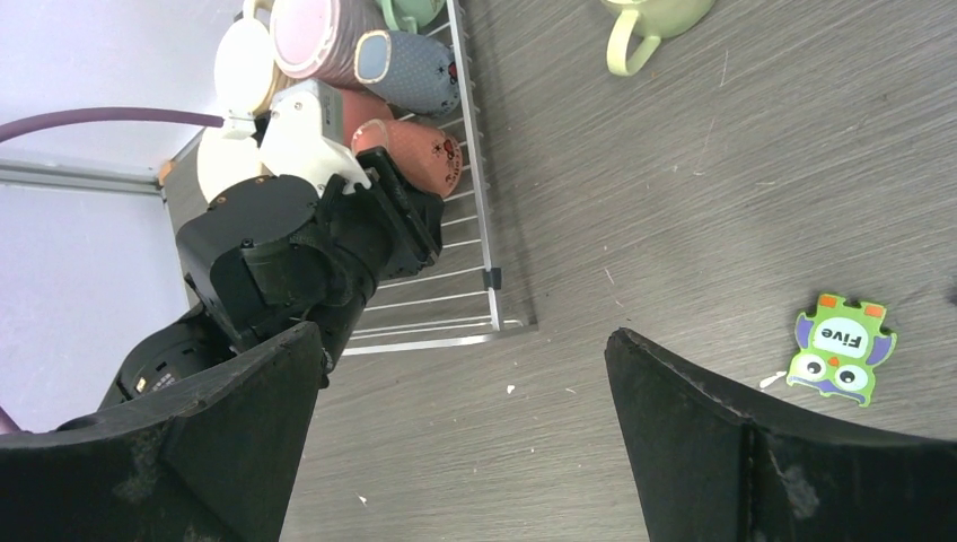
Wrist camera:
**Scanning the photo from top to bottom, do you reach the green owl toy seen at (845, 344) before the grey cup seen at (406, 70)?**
no

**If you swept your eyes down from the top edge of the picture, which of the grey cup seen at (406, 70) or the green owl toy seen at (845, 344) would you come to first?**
the grey cup

